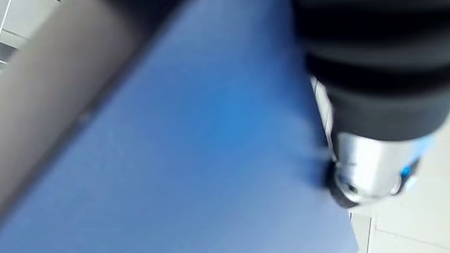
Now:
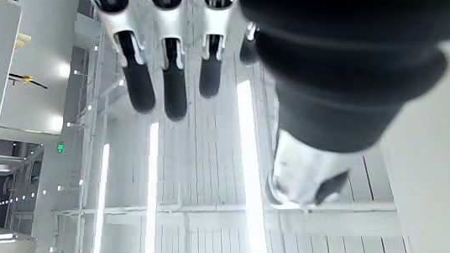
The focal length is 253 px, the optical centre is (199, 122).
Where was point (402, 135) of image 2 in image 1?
hidden
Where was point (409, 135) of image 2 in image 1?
hidden
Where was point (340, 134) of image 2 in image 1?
on the gripper
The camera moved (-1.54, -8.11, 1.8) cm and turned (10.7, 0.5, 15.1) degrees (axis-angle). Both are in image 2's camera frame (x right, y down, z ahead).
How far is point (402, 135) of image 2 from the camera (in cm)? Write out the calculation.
Match in image 1: hidden, so can't triangulate
Depth by eye ≈ 136.8 cm
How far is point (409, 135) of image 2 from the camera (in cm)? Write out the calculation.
Match in image 1: hidden, so can't triangulate
Depth by eye ≈ 134.6 cm
